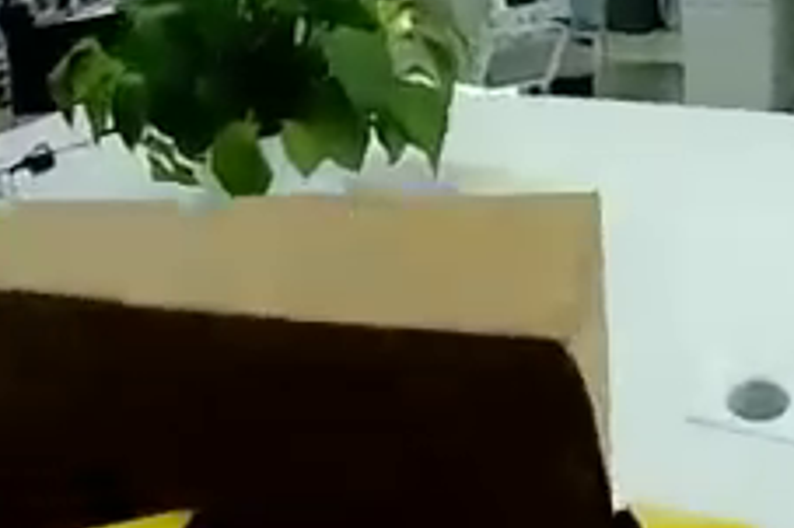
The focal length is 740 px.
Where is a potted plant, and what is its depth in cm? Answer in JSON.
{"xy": [313, 54], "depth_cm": 58.6}
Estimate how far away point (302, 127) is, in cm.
58.1
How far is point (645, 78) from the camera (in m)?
3.88
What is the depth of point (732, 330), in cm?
46.8
